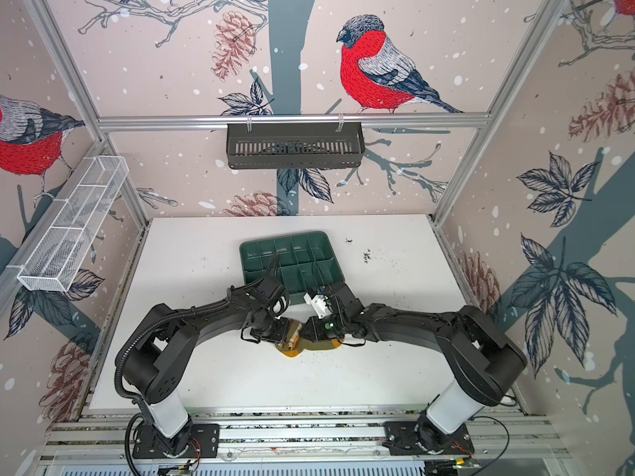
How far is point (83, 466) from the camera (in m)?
0.722
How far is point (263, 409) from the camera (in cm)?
81.0
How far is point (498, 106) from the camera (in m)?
0.895
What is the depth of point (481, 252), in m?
1.008
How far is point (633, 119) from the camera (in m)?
0.560
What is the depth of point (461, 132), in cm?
98.6
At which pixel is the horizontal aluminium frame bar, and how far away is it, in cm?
(434, 120), 93.2 cm
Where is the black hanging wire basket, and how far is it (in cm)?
(248, 146), 95.2 cm
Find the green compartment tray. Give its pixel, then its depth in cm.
(306, 261), 110.4 cm
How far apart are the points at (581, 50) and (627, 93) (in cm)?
16.5
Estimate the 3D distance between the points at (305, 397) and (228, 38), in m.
0.958
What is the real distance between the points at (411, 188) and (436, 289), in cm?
39.3
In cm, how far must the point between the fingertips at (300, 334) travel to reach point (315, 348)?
5.6
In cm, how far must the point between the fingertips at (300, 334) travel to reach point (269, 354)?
10.6
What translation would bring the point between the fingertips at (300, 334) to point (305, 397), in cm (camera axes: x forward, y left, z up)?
-8.1, -0.4, -14.0
